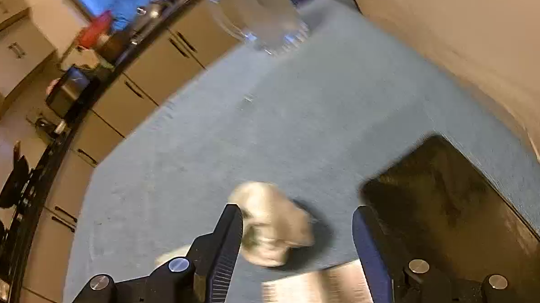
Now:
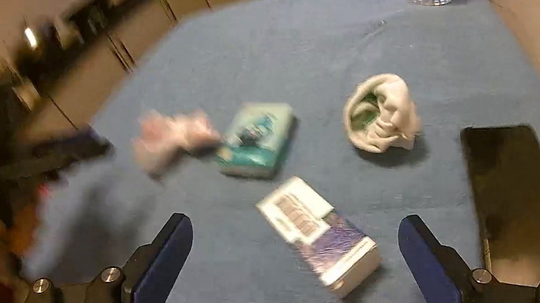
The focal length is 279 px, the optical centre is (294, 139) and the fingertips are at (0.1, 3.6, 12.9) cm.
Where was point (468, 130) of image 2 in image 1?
[368, 185]
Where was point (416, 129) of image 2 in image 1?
[303, 226]
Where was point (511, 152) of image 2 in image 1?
[428, 178]
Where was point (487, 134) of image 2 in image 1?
[392, 178]
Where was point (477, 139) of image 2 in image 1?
[382, 190]
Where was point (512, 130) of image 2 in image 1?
[417, 155]
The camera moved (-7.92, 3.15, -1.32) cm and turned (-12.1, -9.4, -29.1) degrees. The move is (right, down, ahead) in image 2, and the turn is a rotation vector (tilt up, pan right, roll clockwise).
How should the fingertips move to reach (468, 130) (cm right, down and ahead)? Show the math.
Match in image 1: (368, 185)
Lens distortion: too large to triangulate
Depth by eye ≈ 20.8 cm
Right of the camera ≈ 15.1 cm
Down from the camera ≈ -0.8 cm
Offset = (right, down, depth) - fingertips = (15.1, -0.8, 20.8) - (0.1, 3.6, 12.9) = (15.0, -4.4, 7.9) cm
Between the fingers? no
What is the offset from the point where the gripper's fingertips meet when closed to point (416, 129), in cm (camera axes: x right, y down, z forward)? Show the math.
Match in image 1: (303, 226)
Lens distortion: too large to triangulate
Depth by eye ≈ 19.6 cm
Right of the camera ≈ 9.1 cm
Down from the camera ≈ -0.7 cm
Offset = (right, down, depth) - fingertips = (9.1, -0.7, 19.6) - (0.1, 3.6, 12.9) = (9.0, -4.3, 6.7) cm
Between the fingers? no
